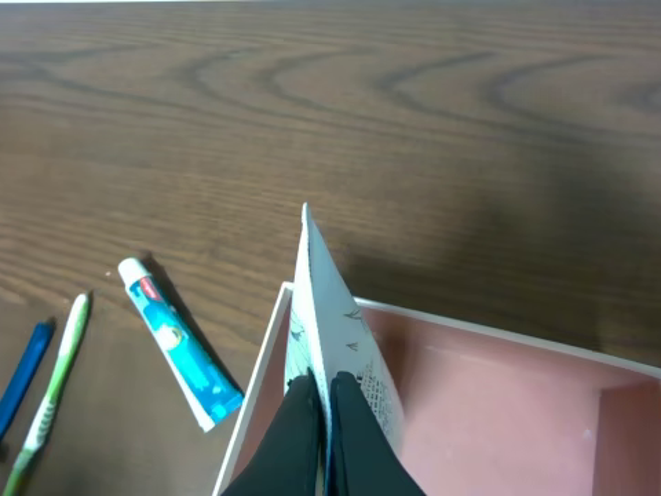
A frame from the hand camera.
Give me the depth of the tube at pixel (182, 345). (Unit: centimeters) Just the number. 31.8
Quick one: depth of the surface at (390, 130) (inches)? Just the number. 14.7
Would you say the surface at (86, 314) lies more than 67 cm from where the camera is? No
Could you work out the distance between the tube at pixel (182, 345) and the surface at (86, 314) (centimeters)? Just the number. 9.9
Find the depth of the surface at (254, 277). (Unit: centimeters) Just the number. 34.6
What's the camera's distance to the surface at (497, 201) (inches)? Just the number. 13.1
